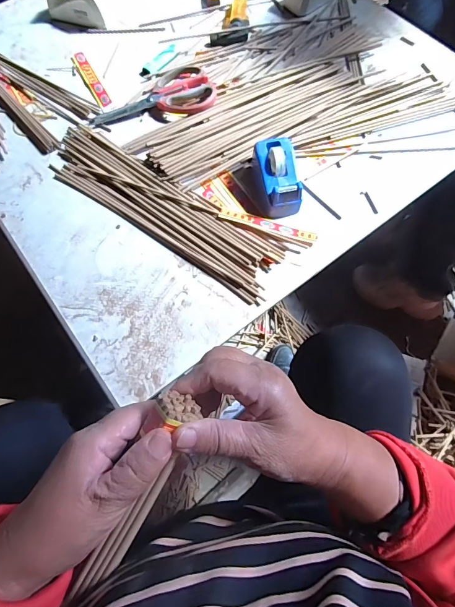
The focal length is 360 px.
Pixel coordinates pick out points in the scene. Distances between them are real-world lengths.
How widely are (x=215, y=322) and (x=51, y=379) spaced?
0.711 meters

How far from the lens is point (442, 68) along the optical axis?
2.008 feet

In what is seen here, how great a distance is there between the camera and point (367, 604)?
200 millimetres

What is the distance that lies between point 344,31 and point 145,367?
688 mm

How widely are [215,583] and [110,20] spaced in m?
0.828

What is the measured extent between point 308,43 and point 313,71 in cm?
9.2

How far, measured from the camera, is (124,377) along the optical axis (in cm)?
42.8

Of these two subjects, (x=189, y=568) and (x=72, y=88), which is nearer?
(x=189, y=568)

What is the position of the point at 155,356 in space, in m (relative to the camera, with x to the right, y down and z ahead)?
(-0.090, 0.065, 0.439)

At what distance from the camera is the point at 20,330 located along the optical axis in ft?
3.001

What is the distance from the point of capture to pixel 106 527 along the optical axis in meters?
0.200

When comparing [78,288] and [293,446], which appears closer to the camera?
[293,446]

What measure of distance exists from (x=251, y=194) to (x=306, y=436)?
0.378 meters

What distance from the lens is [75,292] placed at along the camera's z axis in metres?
0.465

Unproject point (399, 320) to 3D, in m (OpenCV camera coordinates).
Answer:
(0.437, 0.041, 0.930)

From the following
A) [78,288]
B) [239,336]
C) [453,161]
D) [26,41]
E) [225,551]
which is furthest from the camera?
[239,336]

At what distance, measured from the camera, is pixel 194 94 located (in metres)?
0.567

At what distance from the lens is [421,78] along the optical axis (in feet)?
1.963

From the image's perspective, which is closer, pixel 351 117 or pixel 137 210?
pixel 137 210

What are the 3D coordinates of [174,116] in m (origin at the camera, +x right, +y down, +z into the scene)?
(-0.087, -0.303, 0.567)

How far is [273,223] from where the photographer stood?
497 mm

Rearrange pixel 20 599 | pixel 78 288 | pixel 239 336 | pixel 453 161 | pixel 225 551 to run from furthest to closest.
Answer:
pixel 239 336
pixel 453 161
pixel 78 288
pixel 225 551
pixel 20 599

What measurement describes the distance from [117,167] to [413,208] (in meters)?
0.607
